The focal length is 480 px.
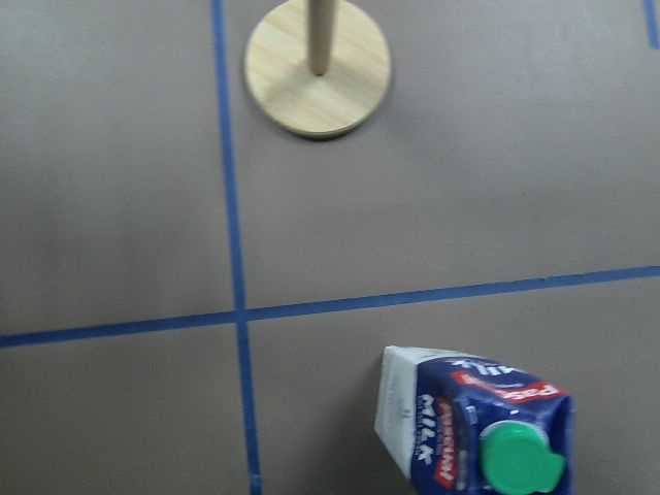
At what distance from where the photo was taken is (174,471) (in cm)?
39.3

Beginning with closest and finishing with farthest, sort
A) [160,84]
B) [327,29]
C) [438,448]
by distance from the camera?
[438,448], [327,29], [160,84]

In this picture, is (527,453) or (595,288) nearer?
(527,453)

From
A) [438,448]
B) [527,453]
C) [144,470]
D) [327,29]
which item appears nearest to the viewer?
[527,453]

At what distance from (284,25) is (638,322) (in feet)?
1.342

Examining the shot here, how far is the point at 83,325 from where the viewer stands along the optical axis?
0.399 m

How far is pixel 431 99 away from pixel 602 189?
0.574 ft

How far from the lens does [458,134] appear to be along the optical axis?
1.414ft

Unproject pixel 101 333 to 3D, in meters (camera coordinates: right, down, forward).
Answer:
(-0.191, 0.069, 0.399)

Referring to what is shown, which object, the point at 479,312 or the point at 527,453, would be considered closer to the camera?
the point at 527,453

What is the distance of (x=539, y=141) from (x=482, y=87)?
0.236 feet

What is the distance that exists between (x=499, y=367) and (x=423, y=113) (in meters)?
0.241

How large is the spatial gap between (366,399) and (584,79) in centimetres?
35.1

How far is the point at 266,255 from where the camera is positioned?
0.412m

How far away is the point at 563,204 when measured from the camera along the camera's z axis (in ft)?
1.413

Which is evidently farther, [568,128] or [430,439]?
[568,128]

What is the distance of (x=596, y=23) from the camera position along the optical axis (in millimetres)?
447

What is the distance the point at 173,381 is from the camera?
0.399 m

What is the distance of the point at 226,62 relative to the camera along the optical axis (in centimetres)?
42.5

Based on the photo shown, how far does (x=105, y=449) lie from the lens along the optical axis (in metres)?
0.391

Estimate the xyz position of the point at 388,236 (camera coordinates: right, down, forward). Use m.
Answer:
(0.051, -0.012, 0.420)

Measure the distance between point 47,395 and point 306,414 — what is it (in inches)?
8.39

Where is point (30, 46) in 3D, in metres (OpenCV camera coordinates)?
(-0.262, -0.178, 0.417)
